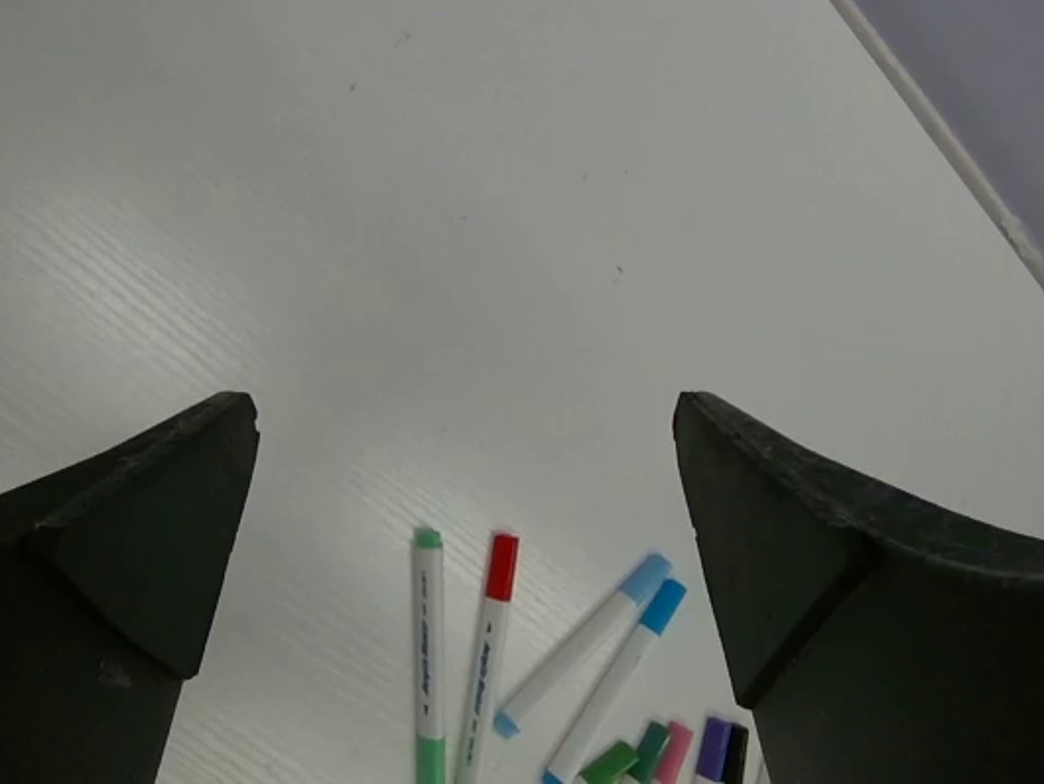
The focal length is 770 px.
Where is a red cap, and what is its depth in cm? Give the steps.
Position in the image: (499, 588)
Edge pixels: (497, 598), (507, 534)
Size in pixels = sqrt((507 - 497)^2 + (598 - 534)^2) = 65 px
Real size: about 3.1 cm
Depth = focal length * real size / size in pixels = 770 * 3.1 / 65 = 36.7 cm
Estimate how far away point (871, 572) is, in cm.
7.5
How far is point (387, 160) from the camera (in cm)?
37.1
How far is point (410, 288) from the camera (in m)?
0.37
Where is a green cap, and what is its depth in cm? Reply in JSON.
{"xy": [652, 745], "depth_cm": 40.1}
